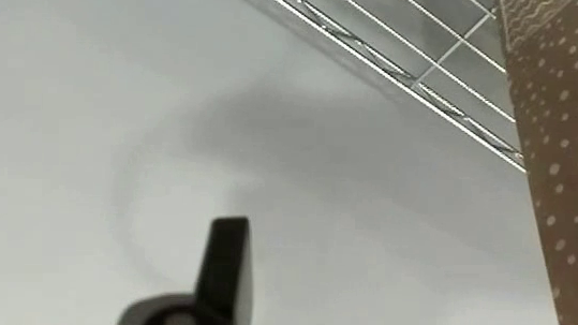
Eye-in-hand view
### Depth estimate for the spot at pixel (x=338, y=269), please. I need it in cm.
64.4 cm.

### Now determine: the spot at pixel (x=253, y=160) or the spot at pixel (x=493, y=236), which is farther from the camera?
The spot at pixel (x=493, y=236).

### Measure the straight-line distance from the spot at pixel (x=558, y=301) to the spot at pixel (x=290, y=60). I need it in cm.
54.1 cm.

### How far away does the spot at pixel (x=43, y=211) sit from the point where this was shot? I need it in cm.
52.8 cm.

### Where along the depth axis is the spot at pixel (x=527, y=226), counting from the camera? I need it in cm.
84.8 cm.

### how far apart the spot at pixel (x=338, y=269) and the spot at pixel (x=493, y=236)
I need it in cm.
23.3 cm.

